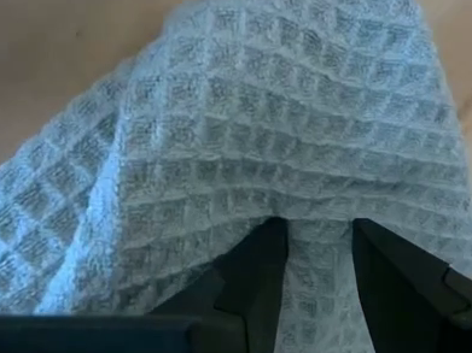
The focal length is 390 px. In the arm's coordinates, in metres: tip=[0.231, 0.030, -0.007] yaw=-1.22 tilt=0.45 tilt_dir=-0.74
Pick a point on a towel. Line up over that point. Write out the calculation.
Towel: at (277, 113)
Where the gripper would land: (318, 234)
Offset right in the image ≈ -0.015 m
Offset up in the image ≈ 0.034 m
Image right, in the arm's axes = (cos(yaw), sin(yaw)) = (cos(-1.22), sin(-1.22)) = (0.344, -0.939)
Image up, in the arm's axes = (-sin(yaw), cos(yaw)) = (0.939, 0.344)
Move = offset right × image right + offset up × image up = -0.015 × (0.344, -0.939) + 0.034 × (0.939, 0.344) = (0.027, 0.026) m
Target = tip + move = (0.231, 0.030) + (0.027, 0.026) = (0.258, 0.056) m
Length of the move = √(0.027² + 0.026²) = 0.037 m
Lined up before the move (within 0.02 m)? 0.037 ≥ 0.02, so no
